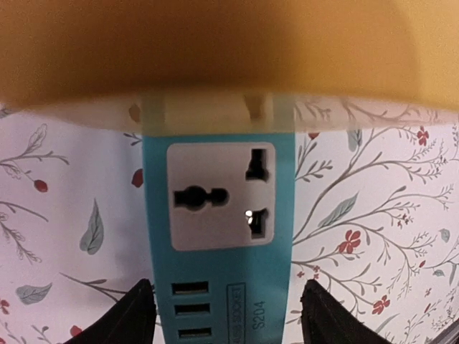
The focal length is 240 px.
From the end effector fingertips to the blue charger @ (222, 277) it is 0.023 meters.
